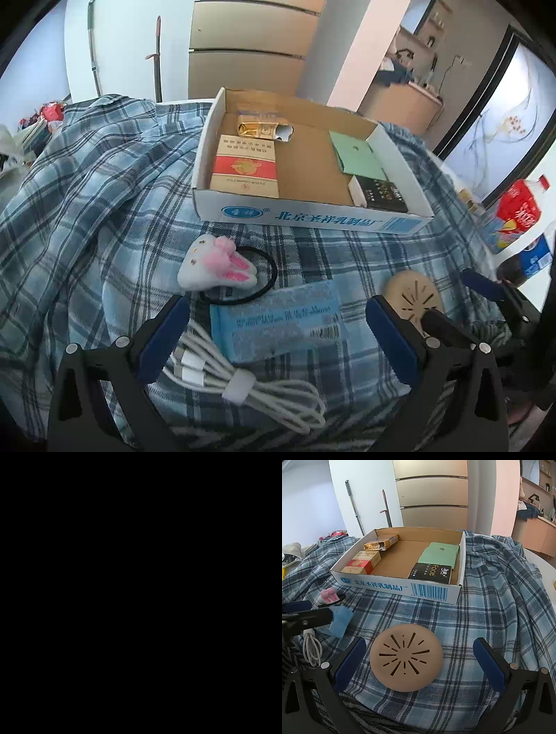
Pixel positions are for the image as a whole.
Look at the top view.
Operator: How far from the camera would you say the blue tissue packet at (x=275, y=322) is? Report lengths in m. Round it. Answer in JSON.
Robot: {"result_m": 0.12}
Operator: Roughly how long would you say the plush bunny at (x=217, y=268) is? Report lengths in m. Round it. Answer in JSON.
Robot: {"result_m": 0.05}
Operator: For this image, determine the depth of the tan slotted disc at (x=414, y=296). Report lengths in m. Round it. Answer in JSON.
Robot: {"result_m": 0.16}
